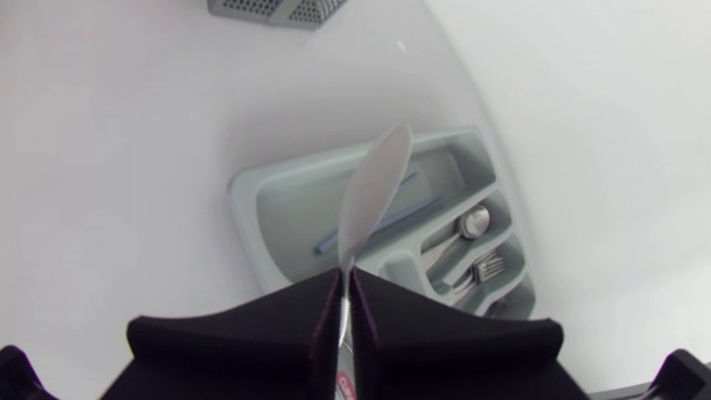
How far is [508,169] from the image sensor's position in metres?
0.645

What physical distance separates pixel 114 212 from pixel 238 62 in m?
0.170

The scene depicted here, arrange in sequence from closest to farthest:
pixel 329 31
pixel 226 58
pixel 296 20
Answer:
pixel 226 58 → pixel 296 20 → pixel 329 31

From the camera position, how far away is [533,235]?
25.41 inches

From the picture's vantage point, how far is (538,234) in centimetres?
64.0

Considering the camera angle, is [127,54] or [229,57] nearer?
[127,54]

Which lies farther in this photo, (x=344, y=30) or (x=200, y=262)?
(x=344, y=30)

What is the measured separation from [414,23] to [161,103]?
54.5cm

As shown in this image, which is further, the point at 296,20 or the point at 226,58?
the point at 296,20

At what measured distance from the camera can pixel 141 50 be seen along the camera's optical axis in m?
0.182

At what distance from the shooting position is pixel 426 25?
0.608 metres

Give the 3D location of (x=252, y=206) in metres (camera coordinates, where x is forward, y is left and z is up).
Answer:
(0.181, 0.063, -0.004)

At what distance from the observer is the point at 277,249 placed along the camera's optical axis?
217mm

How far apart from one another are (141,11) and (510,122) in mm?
710

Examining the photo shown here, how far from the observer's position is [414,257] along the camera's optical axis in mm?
246

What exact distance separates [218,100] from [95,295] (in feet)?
0.565

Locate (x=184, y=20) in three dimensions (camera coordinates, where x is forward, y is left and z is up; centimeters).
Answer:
(21.5, 15.6, 16.4)

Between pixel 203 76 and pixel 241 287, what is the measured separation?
6.68 inches

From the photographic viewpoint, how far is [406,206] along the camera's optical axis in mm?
335

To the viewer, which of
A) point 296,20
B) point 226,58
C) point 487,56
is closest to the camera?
point 226,58

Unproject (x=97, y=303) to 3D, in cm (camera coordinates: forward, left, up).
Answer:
(12.5, 15.0, -6.2)

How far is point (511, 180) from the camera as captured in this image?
633 millimetres
